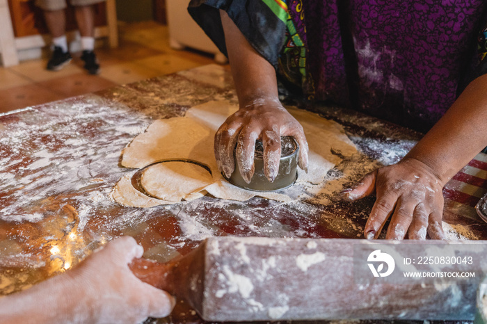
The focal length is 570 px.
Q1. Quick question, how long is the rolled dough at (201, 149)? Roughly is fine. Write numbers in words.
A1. Thirty-five centimetres.

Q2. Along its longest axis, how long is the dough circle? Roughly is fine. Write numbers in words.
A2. Ten centimetres.

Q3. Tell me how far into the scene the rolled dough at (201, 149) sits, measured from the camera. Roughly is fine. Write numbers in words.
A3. Eighty-six centimetres.

